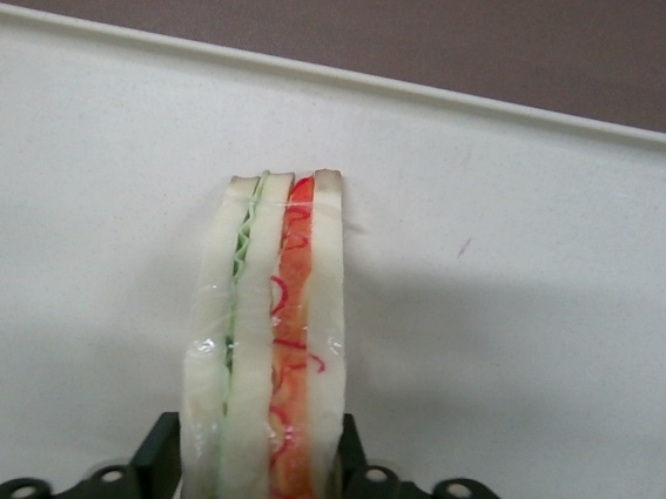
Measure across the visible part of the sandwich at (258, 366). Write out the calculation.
Physical size ≈ 5.0 cm
Edges: (184, 366), (345, 367)
Size in pixels = sqrt((345 - 184)^2 + (367 - 366)^2) = 161 px
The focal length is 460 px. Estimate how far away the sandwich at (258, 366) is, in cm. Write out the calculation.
Distance = focal length * physical size / size in pixels = 460 * 5.0 / 161 = 14.3 cm
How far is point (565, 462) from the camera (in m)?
0.212
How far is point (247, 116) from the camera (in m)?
0.190
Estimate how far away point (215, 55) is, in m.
0.185
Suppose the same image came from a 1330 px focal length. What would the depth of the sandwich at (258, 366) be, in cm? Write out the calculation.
Distance = focal length * physical size / size in pixels = 1330 * 5.0 / 161 = 41.3 cm
